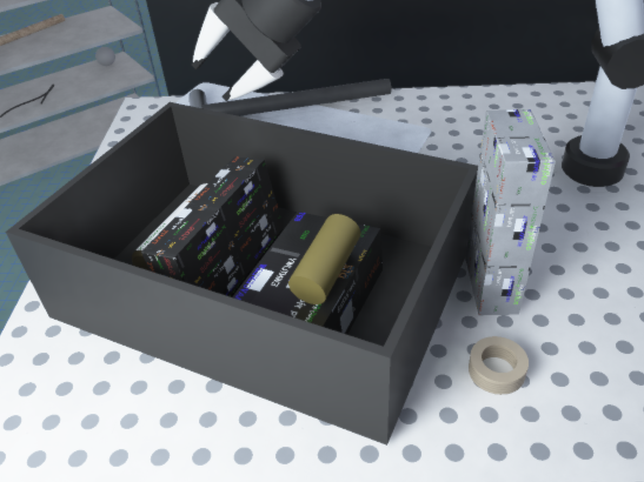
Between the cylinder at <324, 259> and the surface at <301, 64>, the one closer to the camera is the cylinder at <324, 259>.
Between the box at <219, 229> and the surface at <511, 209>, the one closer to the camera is the surface at <511, 209>.
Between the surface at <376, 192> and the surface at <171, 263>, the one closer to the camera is the surface at <171, 263>.
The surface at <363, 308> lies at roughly 64.1 cm from the camera.
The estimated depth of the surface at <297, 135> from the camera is 68.8 cm.
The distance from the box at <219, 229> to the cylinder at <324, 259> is 12.9 cm.
